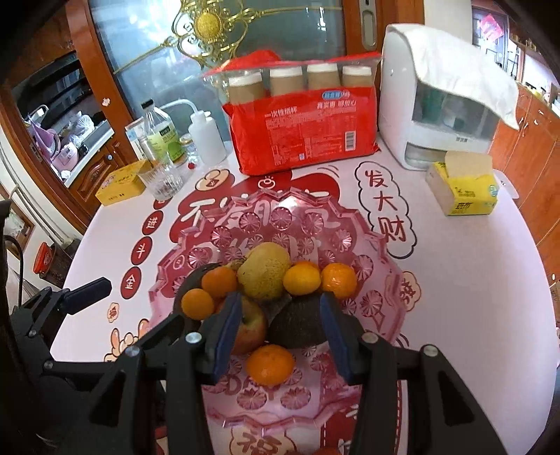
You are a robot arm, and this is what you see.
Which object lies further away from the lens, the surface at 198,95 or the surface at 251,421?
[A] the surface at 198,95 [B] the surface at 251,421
A
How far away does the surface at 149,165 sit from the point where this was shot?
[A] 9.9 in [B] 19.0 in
B
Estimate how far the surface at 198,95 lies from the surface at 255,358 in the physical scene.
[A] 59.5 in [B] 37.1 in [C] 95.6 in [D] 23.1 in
D
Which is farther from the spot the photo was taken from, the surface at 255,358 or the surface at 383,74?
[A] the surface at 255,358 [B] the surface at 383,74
B
